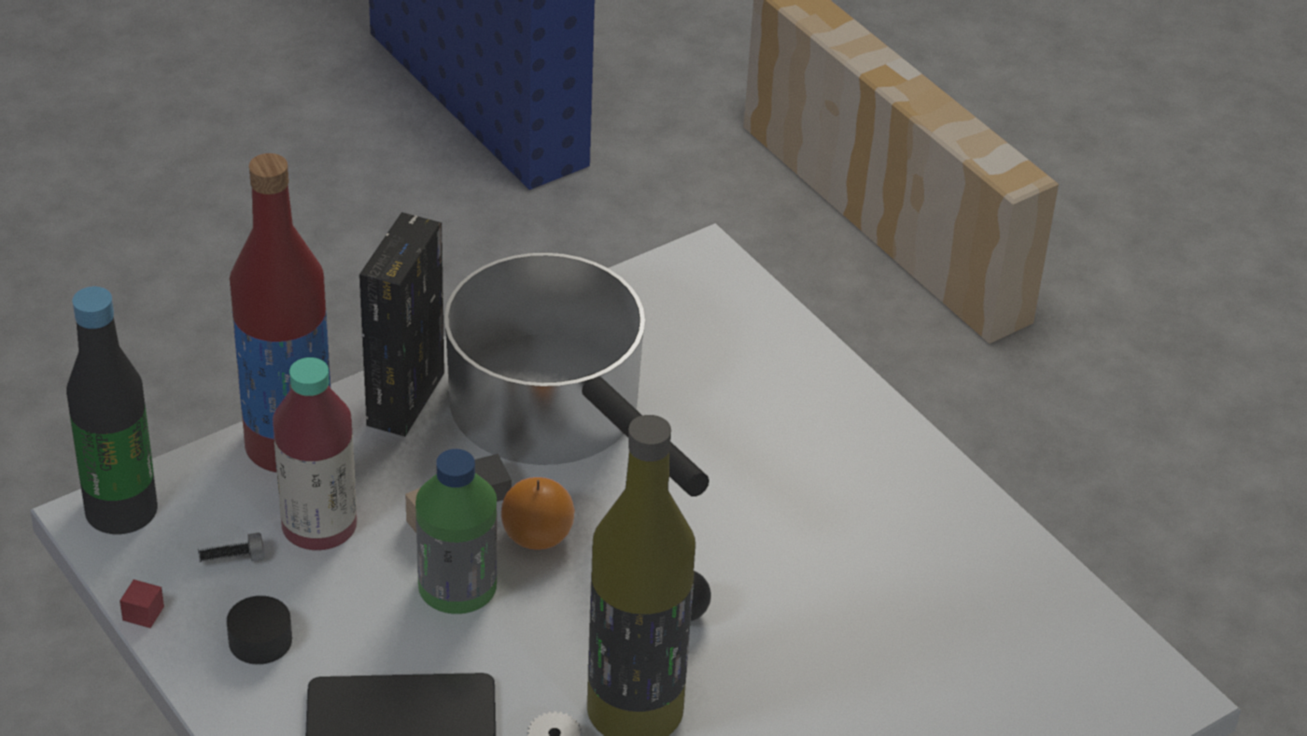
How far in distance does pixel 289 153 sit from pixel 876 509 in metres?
1.703

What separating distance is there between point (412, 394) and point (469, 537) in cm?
22.8

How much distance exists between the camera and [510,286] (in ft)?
7.611

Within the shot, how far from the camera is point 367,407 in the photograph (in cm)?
225.9

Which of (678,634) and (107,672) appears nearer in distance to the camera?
(678,634)

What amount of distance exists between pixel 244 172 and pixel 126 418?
1.632 m

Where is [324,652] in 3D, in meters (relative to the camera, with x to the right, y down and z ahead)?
(-0.260, 0.225, 2.086)

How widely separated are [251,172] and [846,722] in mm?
629

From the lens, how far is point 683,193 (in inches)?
145.23

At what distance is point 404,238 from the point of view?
2.193 m

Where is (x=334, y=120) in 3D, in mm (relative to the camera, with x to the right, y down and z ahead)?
(-457, -355, 3781)

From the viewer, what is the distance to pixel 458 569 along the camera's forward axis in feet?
6.840

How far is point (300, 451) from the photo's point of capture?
209.0 centimetres

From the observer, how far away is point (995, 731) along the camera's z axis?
2053 mm

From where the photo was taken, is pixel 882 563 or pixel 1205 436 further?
pixel 1205 436

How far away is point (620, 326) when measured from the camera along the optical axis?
2.315m

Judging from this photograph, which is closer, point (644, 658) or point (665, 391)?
point (644, 658)
